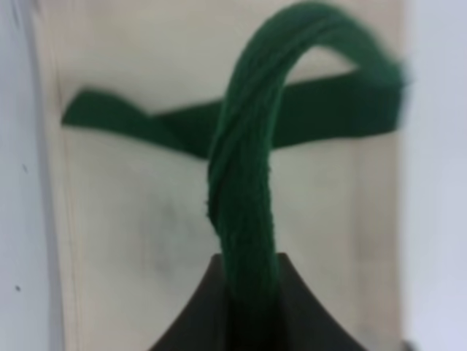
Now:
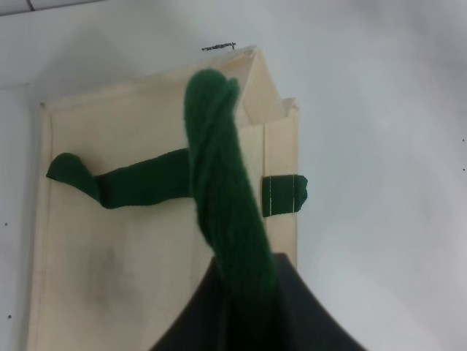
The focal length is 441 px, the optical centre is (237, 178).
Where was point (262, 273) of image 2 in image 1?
on the gripper
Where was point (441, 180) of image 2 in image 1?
out of view
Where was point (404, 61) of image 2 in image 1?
out of view
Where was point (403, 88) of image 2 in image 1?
out of view
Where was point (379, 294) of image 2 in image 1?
out of view
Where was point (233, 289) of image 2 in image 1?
on the gripper
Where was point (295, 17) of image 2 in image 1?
out of view
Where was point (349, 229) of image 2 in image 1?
out of view
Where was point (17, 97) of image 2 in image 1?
out of view
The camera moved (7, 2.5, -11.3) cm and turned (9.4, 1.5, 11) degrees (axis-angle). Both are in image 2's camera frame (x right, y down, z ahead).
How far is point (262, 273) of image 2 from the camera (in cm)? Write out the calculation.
Same point in image 1: it moves with the camera, so can't triangulate
Depth by eye: about 9.4 cm
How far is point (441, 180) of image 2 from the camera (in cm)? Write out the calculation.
Same point in image 1: out of view, so can't triangulate
Depth by eye: about 44.5 cm
